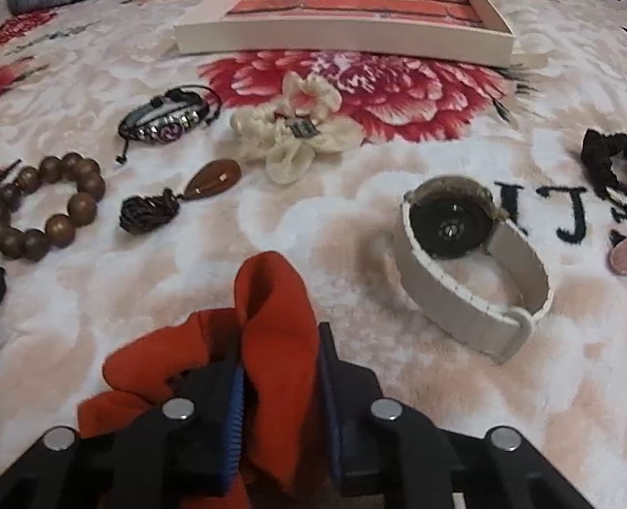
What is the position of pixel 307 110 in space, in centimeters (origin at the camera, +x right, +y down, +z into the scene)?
(-0.3, -8.7, 23.0)

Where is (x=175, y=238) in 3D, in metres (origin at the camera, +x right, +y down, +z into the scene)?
(-0.071, -0.008, 0.195)

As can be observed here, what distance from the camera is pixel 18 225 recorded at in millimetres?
211

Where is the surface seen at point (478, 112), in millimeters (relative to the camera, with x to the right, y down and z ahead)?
(124, -103, 263)

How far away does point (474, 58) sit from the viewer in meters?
0.31

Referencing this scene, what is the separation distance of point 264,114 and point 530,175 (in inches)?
6.90

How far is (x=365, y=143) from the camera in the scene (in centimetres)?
23.7

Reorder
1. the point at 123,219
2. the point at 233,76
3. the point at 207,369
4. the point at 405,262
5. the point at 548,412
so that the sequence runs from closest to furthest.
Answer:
the point at 207,369
the point at 548,412
the point at 405,262
the point at 123,219
the point at 233,76

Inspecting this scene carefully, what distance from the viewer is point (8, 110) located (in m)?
0.34

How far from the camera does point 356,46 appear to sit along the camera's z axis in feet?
1.06

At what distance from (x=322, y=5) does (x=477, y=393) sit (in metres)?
0.47

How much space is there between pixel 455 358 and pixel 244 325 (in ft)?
0.26

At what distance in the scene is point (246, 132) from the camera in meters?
0.22

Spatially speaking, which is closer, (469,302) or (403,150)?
(469,302)

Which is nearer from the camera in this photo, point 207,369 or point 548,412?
point 207,369

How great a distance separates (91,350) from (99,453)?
3.83 inches

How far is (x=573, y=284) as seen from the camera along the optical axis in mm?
158

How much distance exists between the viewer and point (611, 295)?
15.1 centimetres

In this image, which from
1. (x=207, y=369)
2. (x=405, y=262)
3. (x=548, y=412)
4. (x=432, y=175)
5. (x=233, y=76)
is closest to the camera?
(x=207, y=369)

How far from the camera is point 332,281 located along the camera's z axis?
17.1 centimetres

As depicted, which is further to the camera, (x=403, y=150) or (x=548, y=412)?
(x=403, y=150)

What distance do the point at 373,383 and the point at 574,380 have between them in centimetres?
9.5

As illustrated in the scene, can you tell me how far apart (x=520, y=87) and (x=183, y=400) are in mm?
338
